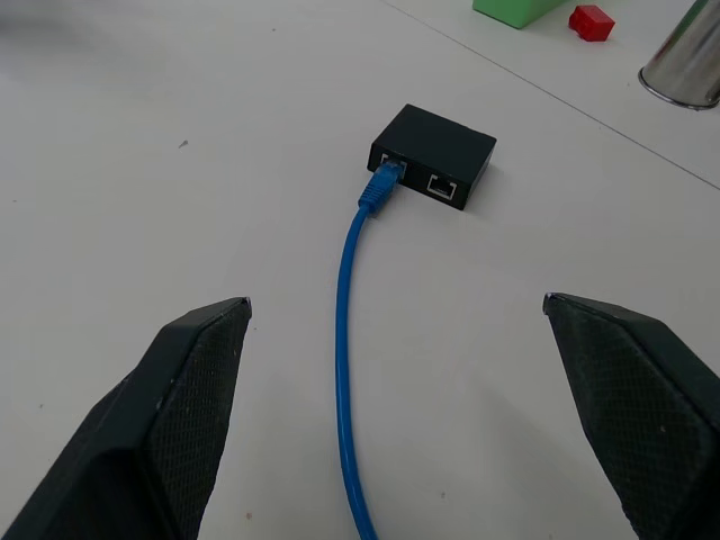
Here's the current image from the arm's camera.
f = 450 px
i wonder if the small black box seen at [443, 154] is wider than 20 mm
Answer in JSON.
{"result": true}
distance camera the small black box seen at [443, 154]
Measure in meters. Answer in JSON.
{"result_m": 0.226}
